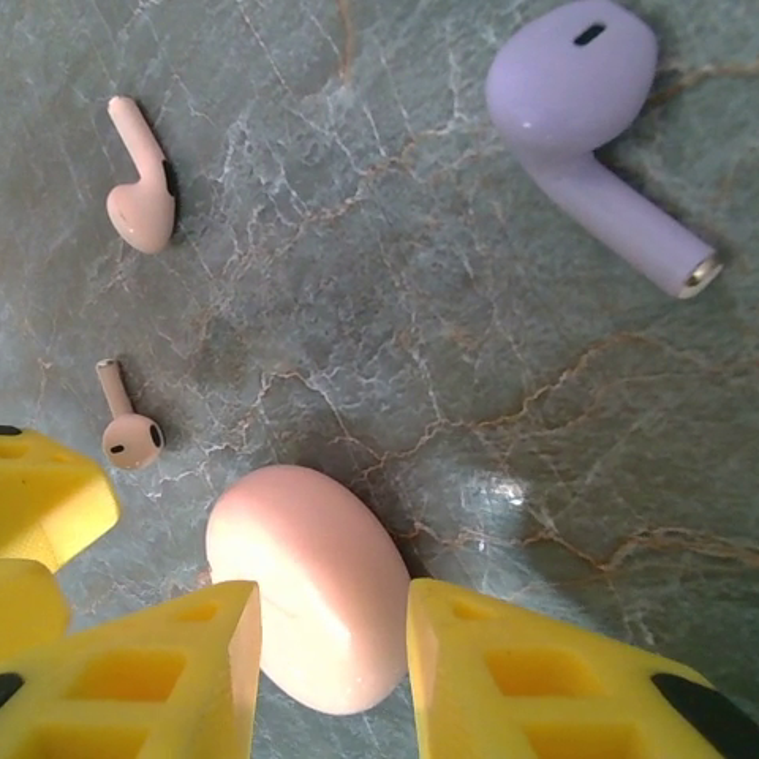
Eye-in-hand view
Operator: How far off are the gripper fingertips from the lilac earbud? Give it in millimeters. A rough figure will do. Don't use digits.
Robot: seventy-six millimetres
